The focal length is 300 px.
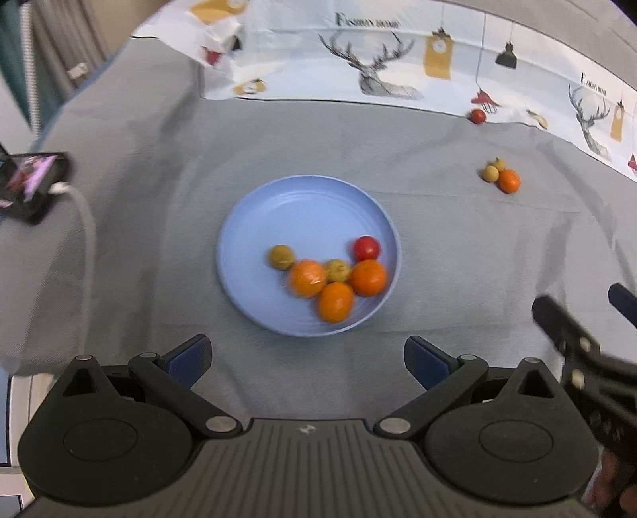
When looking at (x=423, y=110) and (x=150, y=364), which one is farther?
(x=423, y=110)

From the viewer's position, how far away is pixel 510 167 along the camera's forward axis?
0.396 meters

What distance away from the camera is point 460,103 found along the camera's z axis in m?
0.466

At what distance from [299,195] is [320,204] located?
0.091 ft

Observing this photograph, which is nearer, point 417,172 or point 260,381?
point 260,381

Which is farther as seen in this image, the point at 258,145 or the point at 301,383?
the point at 258,145

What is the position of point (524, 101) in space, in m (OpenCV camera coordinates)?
(0.496, -0.385, 0.472)

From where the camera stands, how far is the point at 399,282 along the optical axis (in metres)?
0.319

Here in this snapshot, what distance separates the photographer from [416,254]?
0.334 m

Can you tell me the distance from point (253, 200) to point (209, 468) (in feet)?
1.054

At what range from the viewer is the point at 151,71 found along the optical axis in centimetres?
29.7

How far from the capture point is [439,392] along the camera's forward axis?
0.069 meters

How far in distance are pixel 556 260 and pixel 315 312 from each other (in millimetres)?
356

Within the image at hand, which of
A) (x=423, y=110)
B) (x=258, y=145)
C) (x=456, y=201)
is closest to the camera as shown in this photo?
(x=456, y=201)

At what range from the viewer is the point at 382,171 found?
1.285 feet

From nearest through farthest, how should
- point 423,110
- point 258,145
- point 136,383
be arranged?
point 136,383 < point 258,145 < point 423,110

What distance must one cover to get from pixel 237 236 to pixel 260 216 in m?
0.039

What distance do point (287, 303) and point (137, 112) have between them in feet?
0.948

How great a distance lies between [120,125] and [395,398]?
1.360 ft

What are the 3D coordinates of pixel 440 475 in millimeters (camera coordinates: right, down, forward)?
(24, 39, 41)

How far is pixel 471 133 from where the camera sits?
1.408 feet

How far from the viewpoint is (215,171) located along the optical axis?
388mm

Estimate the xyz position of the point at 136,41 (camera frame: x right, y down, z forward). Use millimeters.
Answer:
(-268, -347, 297)
